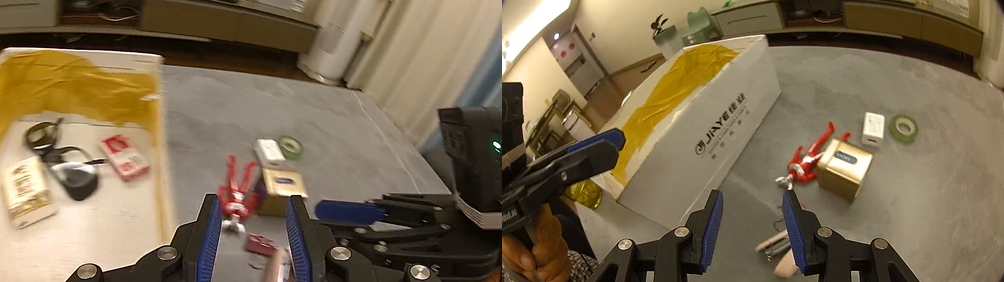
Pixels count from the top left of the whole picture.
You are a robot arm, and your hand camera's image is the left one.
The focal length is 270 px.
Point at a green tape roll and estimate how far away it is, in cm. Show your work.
Pixel: (291, 148)
Endpoints: (284, 135), (298, 160)
Size in pixels = √((298 − 284)² + (160 − 135)²) = 29 px
Actual size ≈ 5.0 cm
Depth = focal length × actual size ÷ size in pixels = 270 × 5.0 ÷ 29 = 46.6 cm
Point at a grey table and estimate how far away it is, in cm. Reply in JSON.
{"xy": [340, 120], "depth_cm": 62.1}
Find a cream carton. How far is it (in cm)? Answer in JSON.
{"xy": [26, 192], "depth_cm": 20.6}
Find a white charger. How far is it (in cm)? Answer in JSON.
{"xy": [267, 151], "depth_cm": 41.0}
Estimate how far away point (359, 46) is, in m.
1.900
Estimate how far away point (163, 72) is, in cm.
52.6
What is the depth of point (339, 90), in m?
0.778
